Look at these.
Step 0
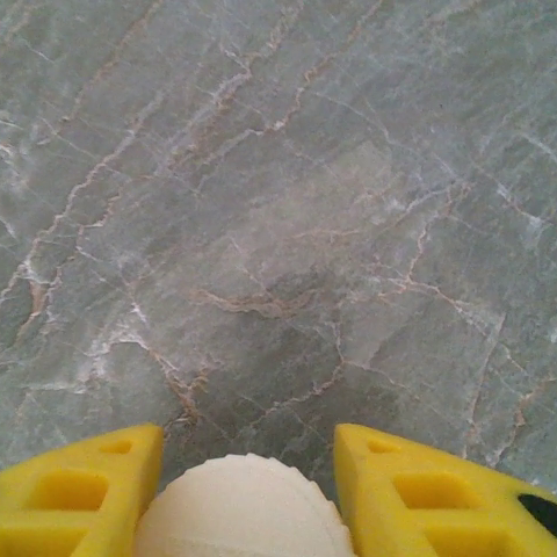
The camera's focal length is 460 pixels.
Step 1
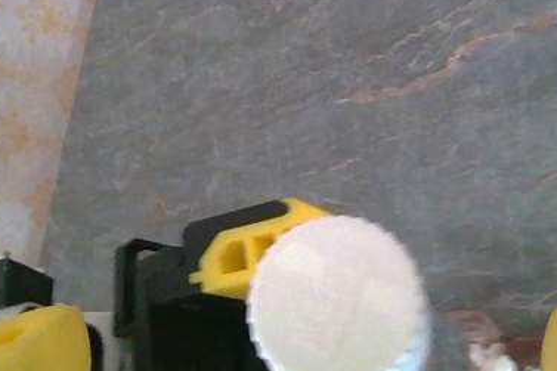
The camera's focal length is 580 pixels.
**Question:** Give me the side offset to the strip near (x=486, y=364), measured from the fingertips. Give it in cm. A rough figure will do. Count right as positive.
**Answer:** 10

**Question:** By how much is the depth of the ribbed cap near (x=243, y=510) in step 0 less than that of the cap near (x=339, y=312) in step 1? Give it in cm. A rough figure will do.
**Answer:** 5

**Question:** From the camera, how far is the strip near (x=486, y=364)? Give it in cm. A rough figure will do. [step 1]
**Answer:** 35

